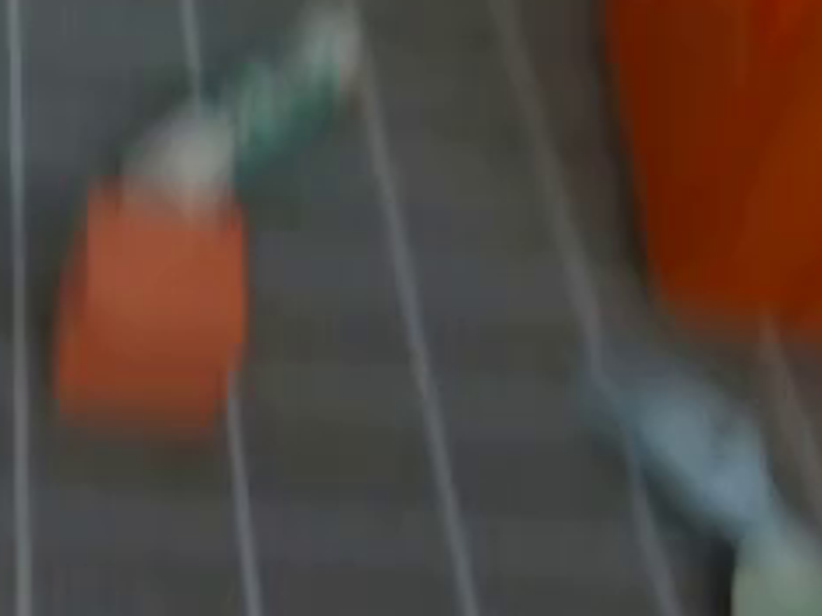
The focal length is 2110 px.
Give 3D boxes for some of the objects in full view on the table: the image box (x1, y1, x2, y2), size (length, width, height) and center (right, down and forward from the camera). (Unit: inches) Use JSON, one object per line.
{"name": "orange box", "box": [52, 189, 245, 430], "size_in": [1.6, 1.4, 1.4], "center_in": [-2.4, 0.1, 18.7]}

